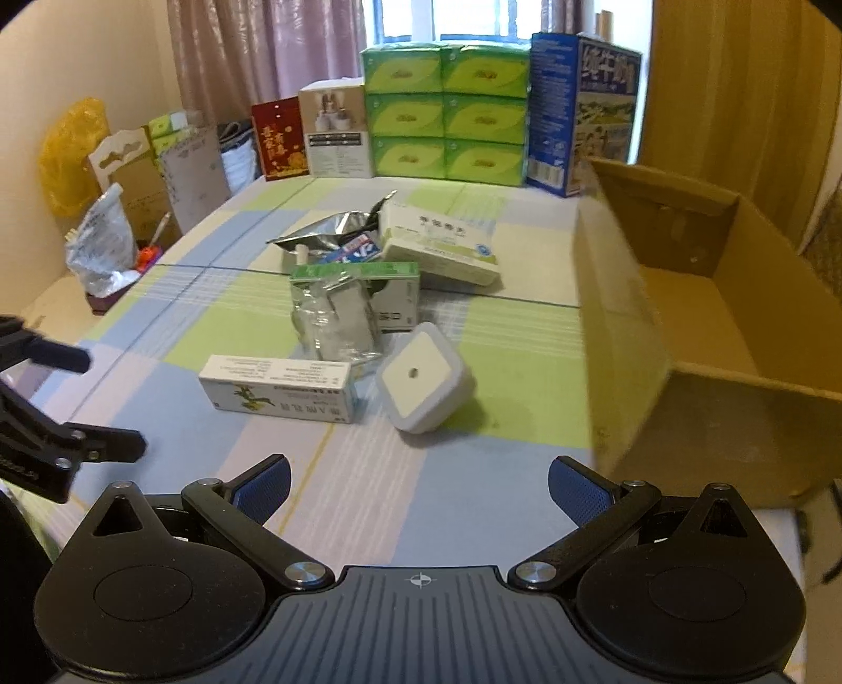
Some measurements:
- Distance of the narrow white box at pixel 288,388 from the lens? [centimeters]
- 28 cm from the camera.
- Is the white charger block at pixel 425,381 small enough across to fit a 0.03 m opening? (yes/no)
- No
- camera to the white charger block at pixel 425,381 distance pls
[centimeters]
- I'd estimate 27 cm.
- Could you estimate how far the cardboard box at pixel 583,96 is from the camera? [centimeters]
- 46 cm or so.
